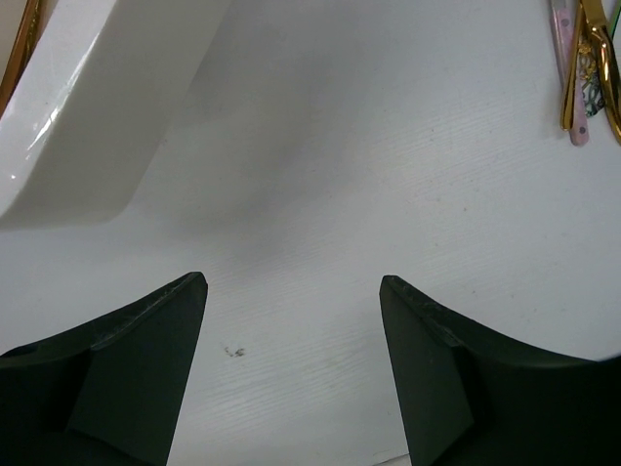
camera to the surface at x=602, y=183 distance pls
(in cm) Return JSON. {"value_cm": 33.7}
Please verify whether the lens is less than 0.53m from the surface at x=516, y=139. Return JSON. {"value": true}
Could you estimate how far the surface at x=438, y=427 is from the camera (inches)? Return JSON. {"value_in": 3.4}
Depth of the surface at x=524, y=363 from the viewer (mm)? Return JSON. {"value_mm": 62}
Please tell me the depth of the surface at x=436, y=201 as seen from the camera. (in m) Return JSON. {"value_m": 0.331}
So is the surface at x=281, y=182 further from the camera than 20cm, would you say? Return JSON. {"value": true}
